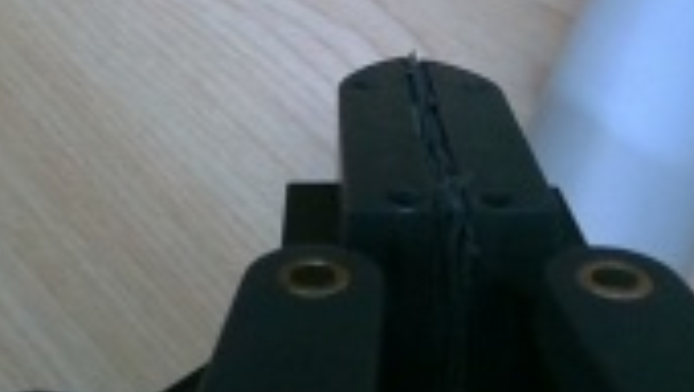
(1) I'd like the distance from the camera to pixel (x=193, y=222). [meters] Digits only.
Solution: 0.132
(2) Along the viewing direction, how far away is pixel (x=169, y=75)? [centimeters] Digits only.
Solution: 13.7
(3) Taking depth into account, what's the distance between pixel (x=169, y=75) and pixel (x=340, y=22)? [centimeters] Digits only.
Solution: 2.8
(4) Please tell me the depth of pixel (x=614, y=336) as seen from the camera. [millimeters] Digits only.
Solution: 66
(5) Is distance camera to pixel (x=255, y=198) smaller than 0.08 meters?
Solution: No.
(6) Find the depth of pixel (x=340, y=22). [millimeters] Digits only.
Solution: 136
